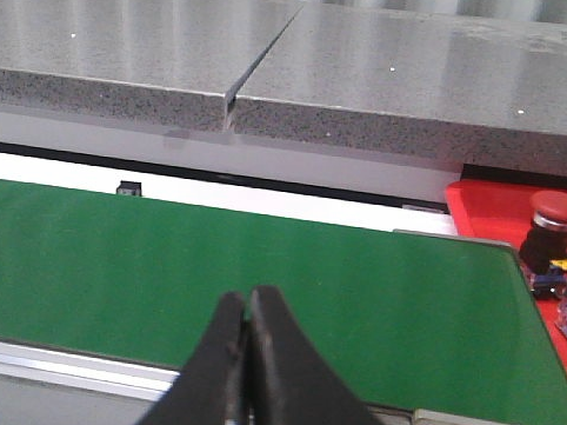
(1) Checking: how far is the belt located at column 164, row 263 from my camera right now?
(A) 13.0 inches (B) 7.2 inches (C) 23.6 inches (D) 4.0 inches
Solution: A
(2) Can you tell how far the red tray located at column 482, row 204 is from the camera?
(A) 11.6 inches (B) 75.4 inches (C) 40.4 inches (D) 21.6 inches
Solution: D
(3) Give me the range from the camera to the surface at column 204, row 100.
(A) 44.0 inches (B) 20.8 inches
Solution: B
